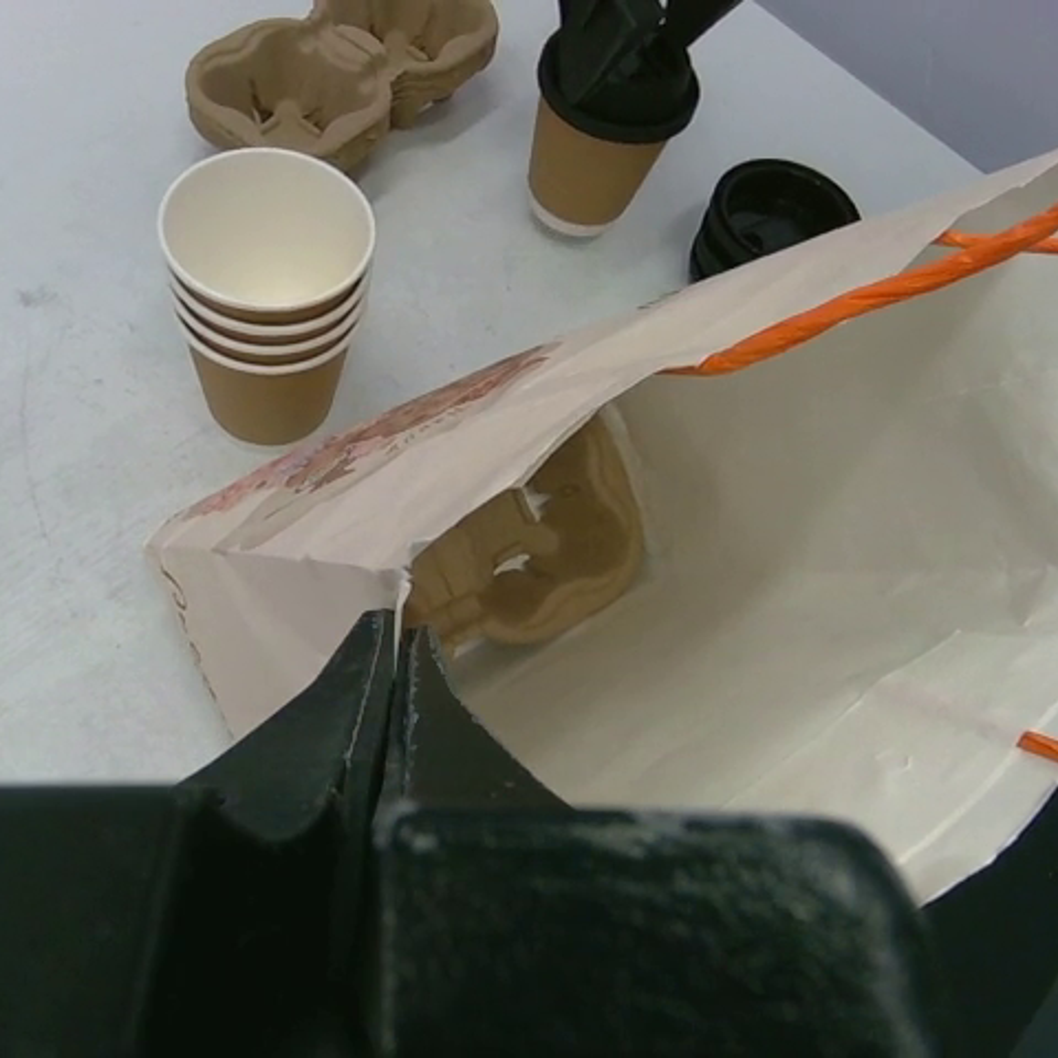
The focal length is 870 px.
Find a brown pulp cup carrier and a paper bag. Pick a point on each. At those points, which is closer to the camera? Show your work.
Brown pulp cup carrier: pixel (316, 87), depth ≈ 52.8 cm
Paper bag: pixel (880, 589), depth ≈ 27.6 cm
Compare the depths: 27.6 < 52.8
Closer: paper bag
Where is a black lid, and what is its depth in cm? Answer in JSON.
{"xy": [772, 203], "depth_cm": 52.6}
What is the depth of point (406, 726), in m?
0.095
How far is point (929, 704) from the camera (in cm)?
23.3
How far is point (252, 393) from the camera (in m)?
0.394
